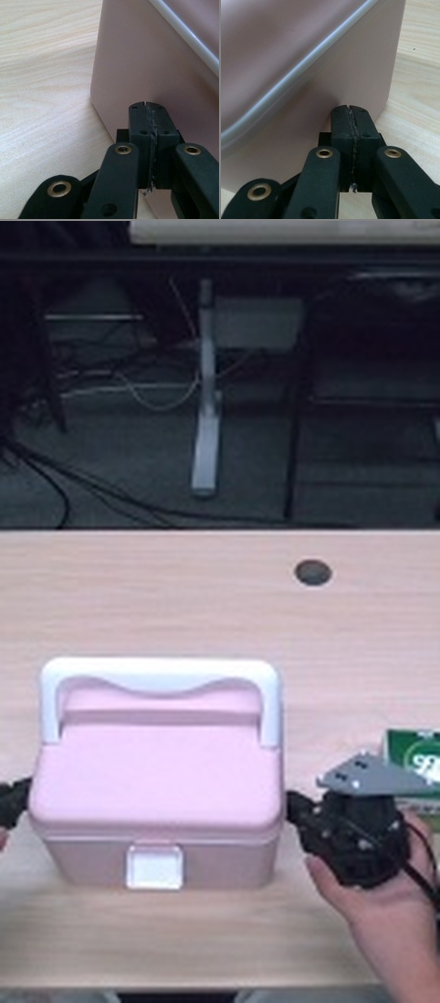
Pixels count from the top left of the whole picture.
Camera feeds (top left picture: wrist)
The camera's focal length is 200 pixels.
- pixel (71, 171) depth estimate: 6.4 in
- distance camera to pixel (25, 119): 7.0 in
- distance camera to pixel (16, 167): 6.2 in
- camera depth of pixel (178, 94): 3.4 in
